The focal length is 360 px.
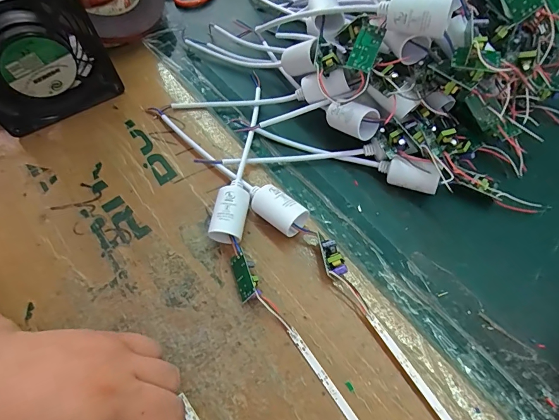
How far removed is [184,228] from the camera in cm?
32.0

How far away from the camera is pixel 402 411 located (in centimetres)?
25.2

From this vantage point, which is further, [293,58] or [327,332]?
[293,58]

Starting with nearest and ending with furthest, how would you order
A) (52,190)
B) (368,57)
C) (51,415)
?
(51,415) → (368,57) → (52,190)

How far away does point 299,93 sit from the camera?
0.36 meters

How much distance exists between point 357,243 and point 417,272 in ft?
0.18

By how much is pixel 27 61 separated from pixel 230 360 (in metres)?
0.31

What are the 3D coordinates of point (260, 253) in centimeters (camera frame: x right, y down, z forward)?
(-1.6, 3.7, 30.9)

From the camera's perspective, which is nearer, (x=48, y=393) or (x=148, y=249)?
(x=48, y=393)

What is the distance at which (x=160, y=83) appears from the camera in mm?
396

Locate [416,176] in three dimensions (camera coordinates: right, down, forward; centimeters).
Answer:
(12.0, -2.9, 31.8)

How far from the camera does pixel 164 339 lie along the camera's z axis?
0.28 m

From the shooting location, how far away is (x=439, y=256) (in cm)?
30.8

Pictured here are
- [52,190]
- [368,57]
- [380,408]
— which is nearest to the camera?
[380,408]

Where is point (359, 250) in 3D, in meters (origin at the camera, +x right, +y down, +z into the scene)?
(0.069, 0.035, 0.312)

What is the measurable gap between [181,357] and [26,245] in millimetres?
169

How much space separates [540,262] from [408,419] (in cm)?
17.4

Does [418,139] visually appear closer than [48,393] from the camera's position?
No

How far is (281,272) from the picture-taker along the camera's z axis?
30.1cm

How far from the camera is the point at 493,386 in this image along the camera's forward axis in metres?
0.26

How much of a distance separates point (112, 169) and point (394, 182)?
26.8 cm

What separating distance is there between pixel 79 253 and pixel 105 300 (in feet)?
0.17

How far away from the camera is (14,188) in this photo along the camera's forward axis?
339mm
